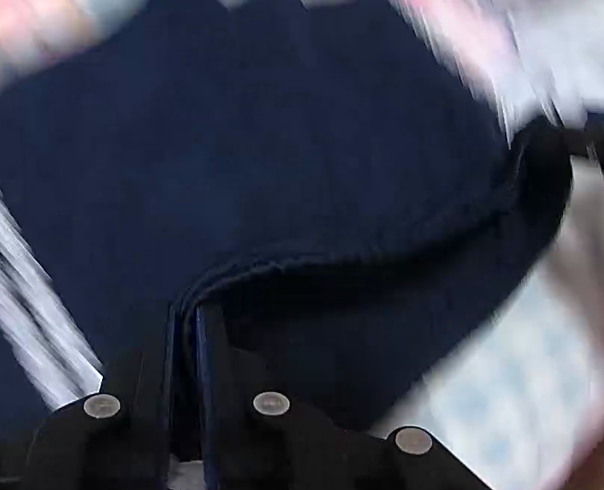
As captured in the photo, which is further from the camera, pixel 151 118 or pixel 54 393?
pixel 151 118

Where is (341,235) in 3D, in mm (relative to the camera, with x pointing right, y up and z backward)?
(18, 4, -208)

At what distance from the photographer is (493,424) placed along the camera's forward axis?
0.685ft

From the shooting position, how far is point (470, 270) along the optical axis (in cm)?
21.5

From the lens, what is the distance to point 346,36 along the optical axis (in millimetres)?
276

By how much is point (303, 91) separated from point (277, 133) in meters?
0.036

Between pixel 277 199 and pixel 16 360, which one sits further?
pixel 277 199

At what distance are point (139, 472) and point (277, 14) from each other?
27.6 centimetres

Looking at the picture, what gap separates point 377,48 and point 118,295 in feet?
0.714

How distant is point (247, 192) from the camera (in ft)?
0.672

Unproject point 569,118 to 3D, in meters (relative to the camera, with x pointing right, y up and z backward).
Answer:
(0.220, 0.090, -0.314)

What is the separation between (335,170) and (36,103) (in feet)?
0.539

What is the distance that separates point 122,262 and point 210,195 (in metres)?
0.049

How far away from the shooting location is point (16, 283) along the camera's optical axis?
0.171 m

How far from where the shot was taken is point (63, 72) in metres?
0.224

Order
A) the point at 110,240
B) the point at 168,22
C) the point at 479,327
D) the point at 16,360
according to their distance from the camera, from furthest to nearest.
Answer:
the point at 168,22 → the point at 479,327 → the point at 110,240 → the point at 16,360

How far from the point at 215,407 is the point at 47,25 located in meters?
0.278

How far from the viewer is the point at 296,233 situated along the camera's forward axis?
204 millimetres

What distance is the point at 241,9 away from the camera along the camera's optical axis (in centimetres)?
26.6

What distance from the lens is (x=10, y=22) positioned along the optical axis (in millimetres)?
236

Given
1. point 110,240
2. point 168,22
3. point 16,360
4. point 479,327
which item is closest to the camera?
point 16,360

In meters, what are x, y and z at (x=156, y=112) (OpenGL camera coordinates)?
(-0.071, 0.067, -0.215)

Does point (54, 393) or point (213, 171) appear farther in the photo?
point (213, 171)
